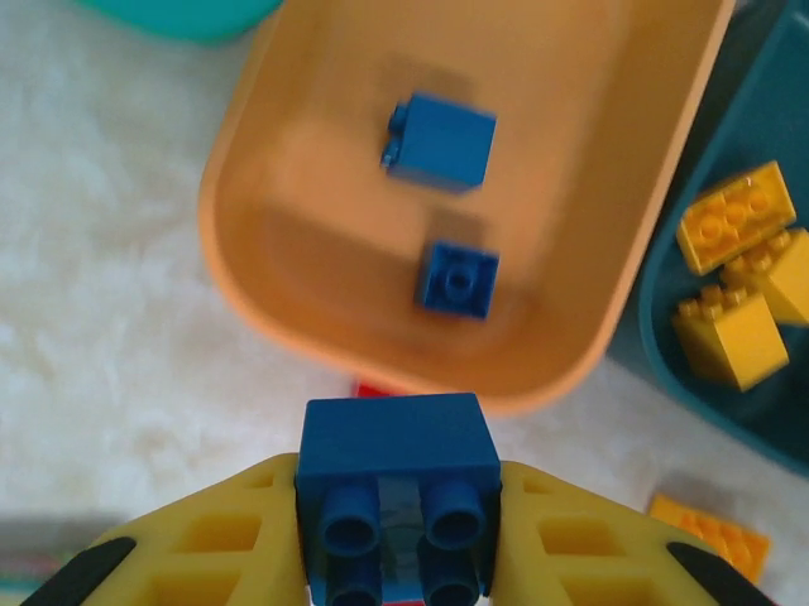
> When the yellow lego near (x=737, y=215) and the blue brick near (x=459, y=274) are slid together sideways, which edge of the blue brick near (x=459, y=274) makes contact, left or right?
right
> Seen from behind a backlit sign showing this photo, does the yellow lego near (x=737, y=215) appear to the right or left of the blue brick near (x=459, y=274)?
left
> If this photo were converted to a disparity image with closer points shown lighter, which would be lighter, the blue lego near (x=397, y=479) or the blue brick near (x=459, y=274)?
the blue lego
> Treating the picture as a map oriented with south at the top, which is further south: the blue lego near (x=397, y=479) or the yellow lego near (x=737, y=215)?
the yellow lego
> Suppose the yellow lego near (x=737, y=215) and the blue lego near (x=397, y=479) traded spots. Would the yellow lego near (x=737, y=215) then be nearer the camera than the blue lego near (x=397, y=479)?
yes
